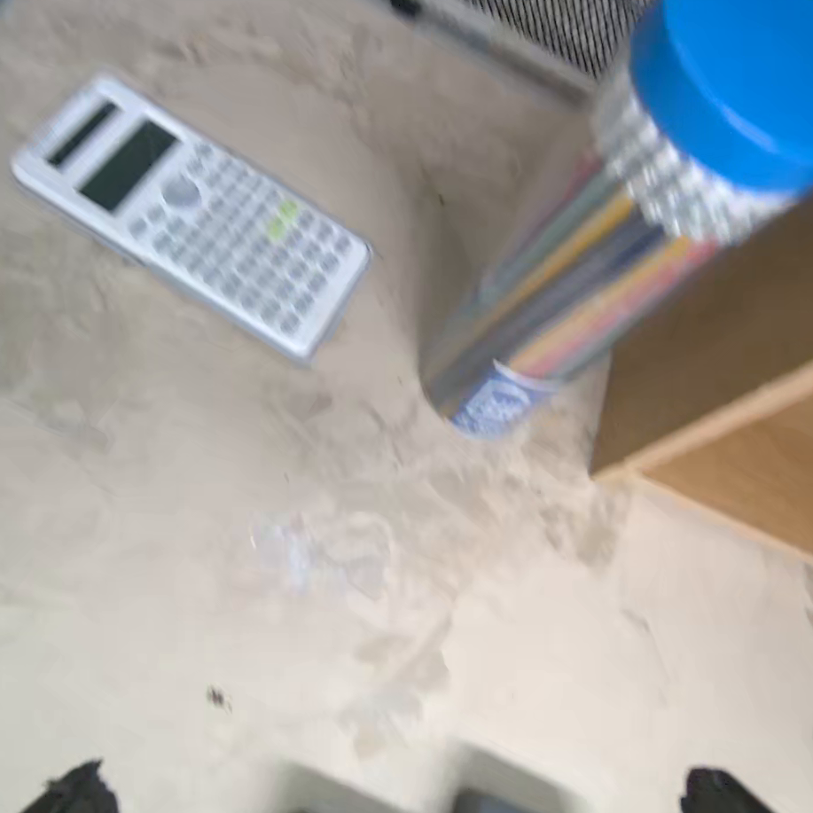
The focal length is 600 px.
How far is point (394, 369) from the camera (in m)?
0.334
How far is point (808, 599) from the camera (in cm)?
36.2
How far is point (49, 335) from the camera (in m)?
0.287
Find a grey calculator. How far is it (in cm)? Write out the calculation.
Pixel: (150, 185)
Edge pixels: (48, 122), (343, 306)
Apparent size = sqrt((343 - 48)**2 + (306 - 122)**2) = 348 px
True size ~ 17.3 cm
Distance = focal length * true size / apparent size = 600 * 17.3 / 348 = 29.8 cm
